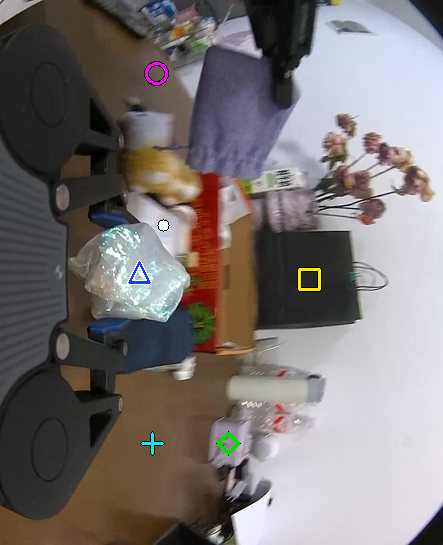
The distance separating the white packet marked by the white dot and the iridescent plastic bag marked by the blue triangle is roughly 167 millimetres.
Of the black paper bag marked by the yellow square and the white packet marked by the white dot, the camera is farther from the black paper bag.
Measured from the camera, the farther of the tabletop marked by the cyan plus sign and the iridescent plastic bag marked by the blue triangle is the tabletop.
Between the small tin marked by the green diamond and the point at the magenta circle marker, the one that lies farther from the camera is the small tin marked by the green diamond.
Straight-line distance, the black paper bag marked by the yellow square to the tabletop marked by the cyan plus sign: 507 millimetres.
